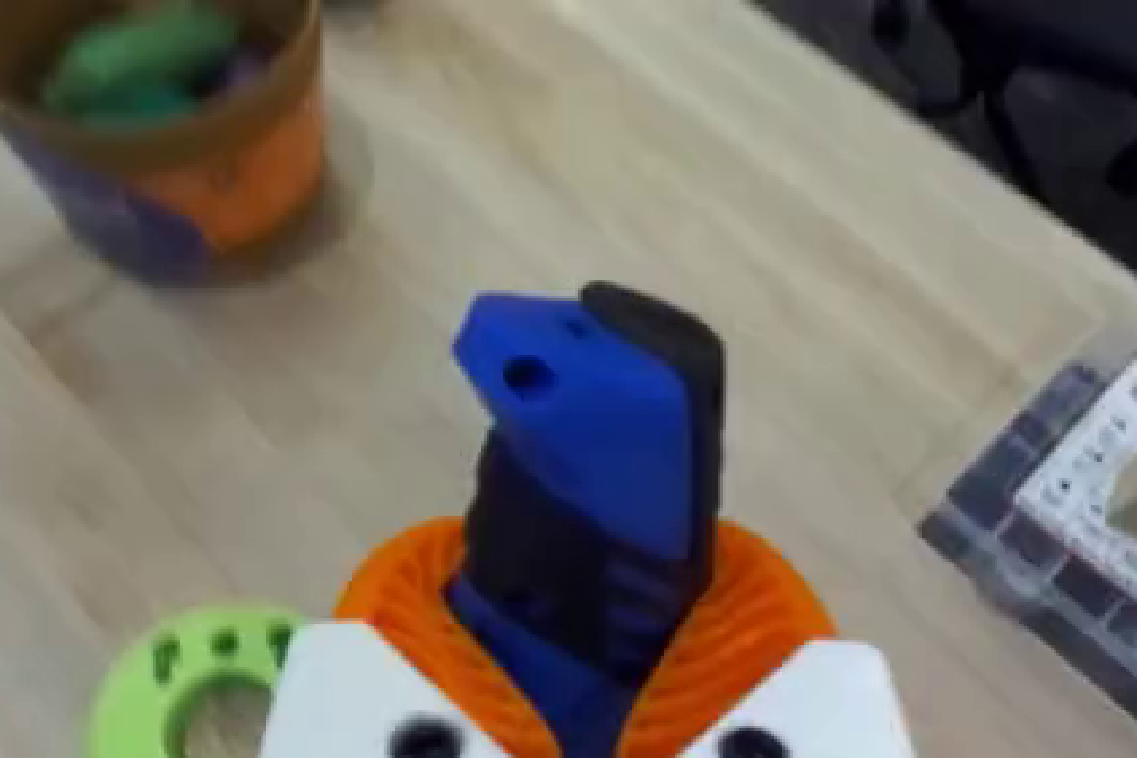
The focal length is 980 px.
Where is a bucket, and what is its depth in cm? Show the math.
Pixel: (178, 192)
Edge pixels: (6, 141), (323, 141)
Apparent size = 323 - 6 = 317 px
Actual size ≈ 11.9 cm
Depth = focal length * actual size / apparent size = 980 * 11.9 / 317 = 36.8 cm
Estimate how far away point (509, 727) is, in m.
0.12
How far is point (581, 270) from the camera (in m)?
0.45
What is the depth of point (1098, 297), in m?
0.46
